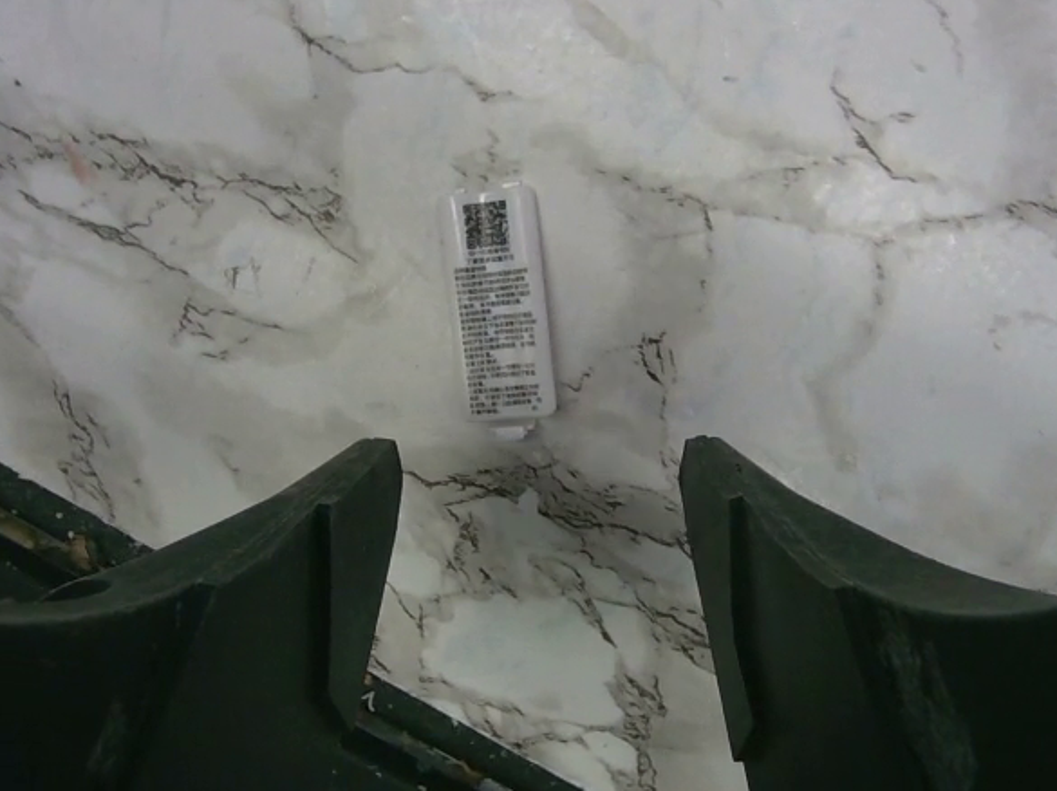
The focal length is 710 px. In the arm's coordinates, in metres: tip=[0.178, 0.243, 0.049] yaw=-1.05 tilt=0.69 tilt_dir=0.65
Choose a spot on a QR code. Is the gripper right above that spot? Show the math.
QR code: at (485, 221)
Where the gripper would land: (558, 414)
Error right in the image: about -0.016 m
Error up in the image: about 0.048 m
Image right, in the arm's axes = (cos(yaw), sin(yaw)) = (cos(-1.05), sin(-1.05)) = (0.498, -0.867)
Image up, in the arm's axes = (-sin(yaw), cos(yaw)) = (0.867, 0.498)
Move = error right * image right + error up * image up = -0.016 * (0.498, -0.867) + 0.048 * (0.867, 0.498) = (0.034, 0.038) m
Goal = tip + move = (0.178, 0.243) + (0.034, 0.038) = (0.212, 0.281) m
Length of the move = sqrt(0.034^2 + 0.038^2) = 0.051 m
Lined up (within 0.02 m)? 0.051 >= 0.02, so no
